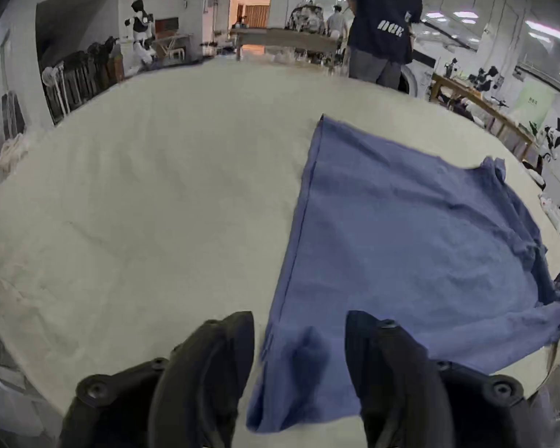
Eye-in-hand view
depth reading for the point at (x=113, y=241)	7 in
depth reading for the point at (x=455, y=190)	10 in
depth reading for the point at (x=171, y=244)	7 in
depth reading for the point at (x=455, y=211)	10 in
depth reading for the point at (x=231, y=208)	8 in
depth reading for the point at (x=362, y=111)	17 in
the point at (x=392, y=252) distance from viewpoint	8 in
